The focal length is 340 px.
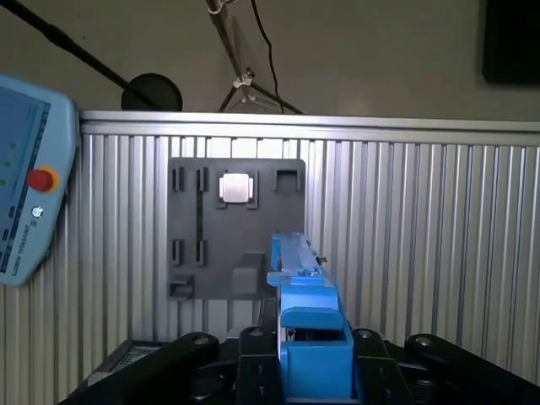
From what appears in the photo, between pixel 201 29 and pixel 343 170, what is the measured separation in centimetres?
107.4

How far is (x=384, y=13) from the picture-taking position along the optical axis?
128.9 centimetres

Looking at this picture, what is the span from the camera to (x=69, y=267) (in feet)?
1.682

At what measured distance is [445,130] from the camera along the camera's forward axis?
509 millimetres

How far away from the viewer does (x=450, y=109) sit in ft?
4.238

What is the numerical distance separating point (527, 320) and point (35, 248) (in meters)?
0.747

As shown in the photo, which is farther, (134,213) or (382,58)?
(382,58)

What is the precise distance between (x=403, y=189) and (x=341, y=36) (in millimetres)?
1008

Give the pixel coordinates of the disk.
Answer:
(299, 274)

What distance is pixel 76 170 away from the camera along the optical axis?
508mm

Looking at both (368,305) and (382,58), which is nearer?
(368,305)

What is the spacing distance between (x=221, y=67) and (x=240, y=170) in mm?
940

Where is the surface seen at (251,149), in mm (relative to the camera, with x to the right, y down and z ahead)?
(-27, -87, 508)

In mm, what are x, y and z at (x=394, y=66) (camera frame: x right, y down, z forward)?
(486, -549, 1291)

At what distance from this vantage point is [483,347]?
0.516 m

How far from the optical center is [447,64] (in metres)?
1.289

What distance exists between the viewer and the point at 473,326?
0.514 metres
